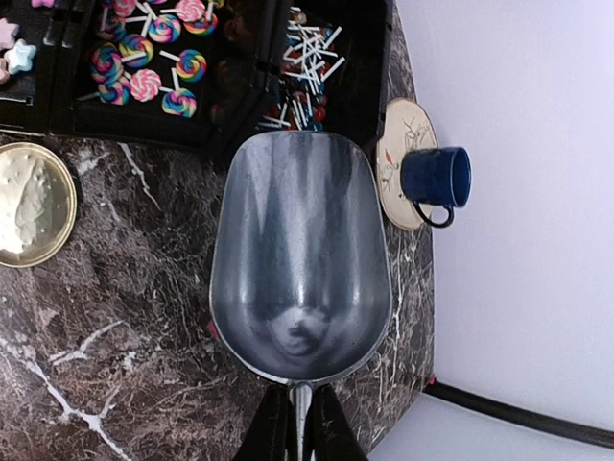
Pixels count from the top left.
The image puts the spot at x=425, y=241 at a depth of 569 mm.
In this photo, of the spot at x=295, y=338 and the spot at x=192, y=410, the one closer to the camera is the spot at x=295, y=338.
The straight-line distance between the spot at x=256, y=85 and the spot at x=295, y=338 is 151 mm.
Going straight from the spot at x=425, y=241 to the spot at x=302, y=23 covers 432 mm.
Measured in 3D, the distance from the spot at x=192, y=410 to the spot at x=180, y=448 is 48 mm.
